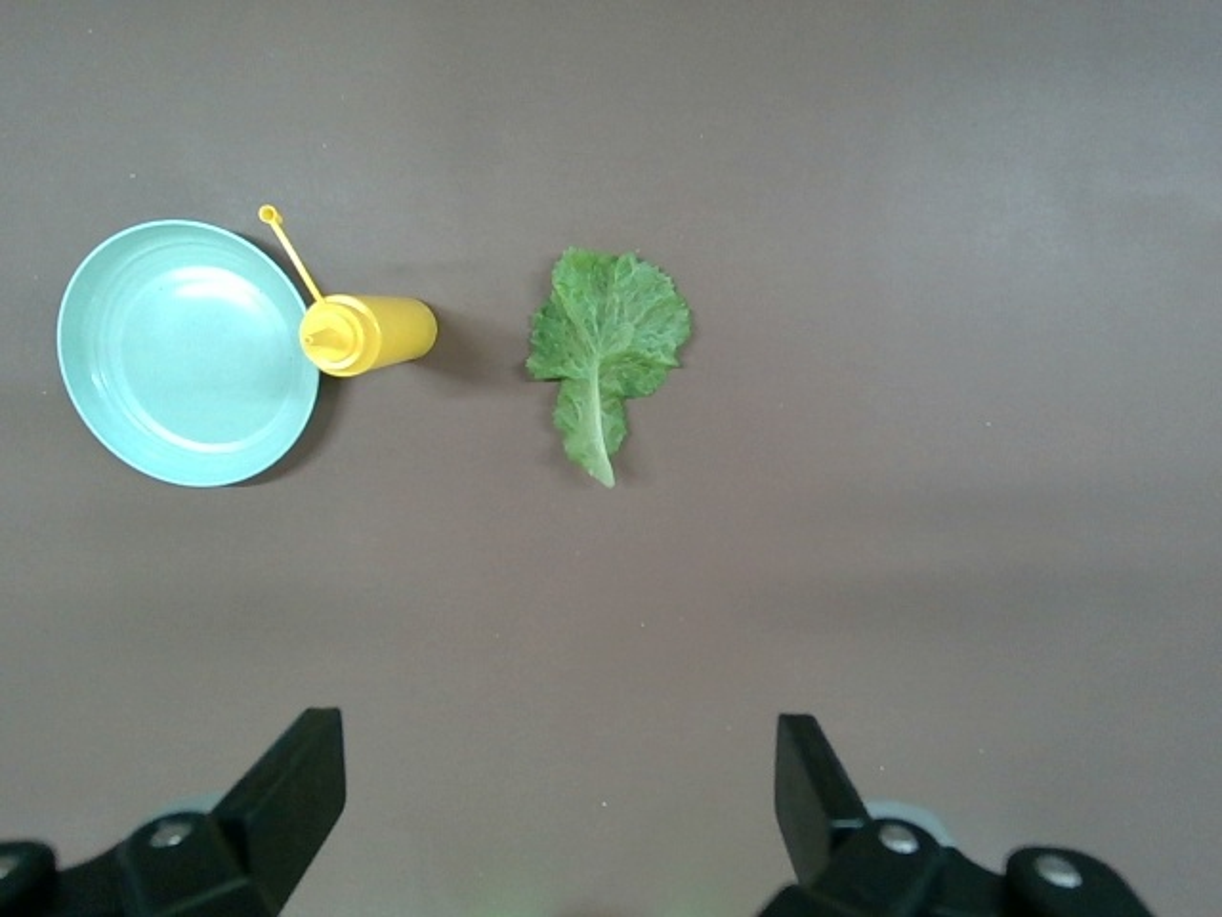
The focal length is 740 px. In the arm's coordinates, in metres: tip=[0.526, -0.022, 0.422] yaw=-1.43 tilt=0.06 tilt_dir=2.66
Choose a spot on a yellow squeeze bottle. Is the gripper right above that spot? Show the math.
Yellow squeeze bottle: pixel (371, 331)
Where the gripper would land: (614, 452)
Offset right in the picture: about -0.137 m
Offset up in the picture: about 0.092 m
Picture right, in the arm's axes = (cos(yaw), sin(yaw)) = (cos(-1.43), sin(-1.43)) = (0.140, -0.990)
Picture up, in the arm's axes = (-sin(yaw), cos(yaw)) = (0.990, 0.140)
Move = offset right * picture right + offset up * picture up = -0.137 * (0.140, -0.990) + 0.092 * (0.990, 0.140) = (0.072, 0.149) m
Target = tip + move = (0.526, -0.022) + (0.072, 0.149) = (0.598, 0.127) m
Distance to move = sqrt(0.072^2 + 0.149^2) = 0.165 m
Lined up (within 0.02 m)? 0.165 >= 0.02, so no
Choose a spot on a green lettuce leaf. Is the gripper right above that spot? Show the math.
Green lettuce leaf: pixel (608, 344)
Where the gripper would land: (614, 452)
Offset right in the picture: about -0.004 m
Offset up in the picture: about 0.082 m
Picture right, in the arm's axes = (cos(yaw), sin(yaw)) = (cos(-1.43), sin(-1.43)) = (0.140, -0.990)
Picture up, in the arm's axes = (-sin(yaw), cos(yaw)) = (0.990, 0.140)
Move = offset right * picture right + offset up * picture up = -0.004 * (0.140, -0.990) + 0.082 * (0.990, 0.140) = (0.081, 0.015) m
Target = tip + move = (0.526, -0.022) + (0.081, 0.015) = (0.607, -0.007) m
Distance to move = sqrt(0.081^2 + 0.015^2) = 0.082 m
Lined up (within 0.02 m)? 0.082 >= 0.02, so no
